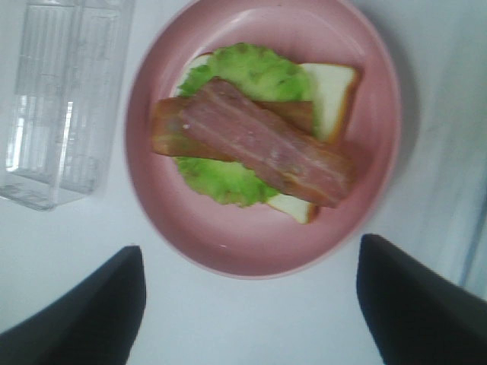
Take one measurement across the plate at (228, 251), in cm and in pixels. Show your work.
Actual size ≈ 20.0 cm
Edge pixels: (125, 139), (399, 139)
Size in the image = 399 - 125 = 274 px
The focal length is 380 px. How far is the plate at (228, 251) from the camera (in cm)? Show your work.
Distance from the camera = focal length · actual size / size in the image = 380 · 20.0 / 274 = 27.7 cm
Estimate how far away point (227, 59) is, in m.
0.271
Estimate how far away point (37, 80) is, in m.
0.382
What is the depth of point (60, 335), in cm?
7.1
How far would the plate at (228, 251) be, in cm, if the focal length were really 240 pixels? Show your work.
Distance from the camera = focal length · actual size / size in the image = 240 · 20.0 / 274 = 17.5 cm
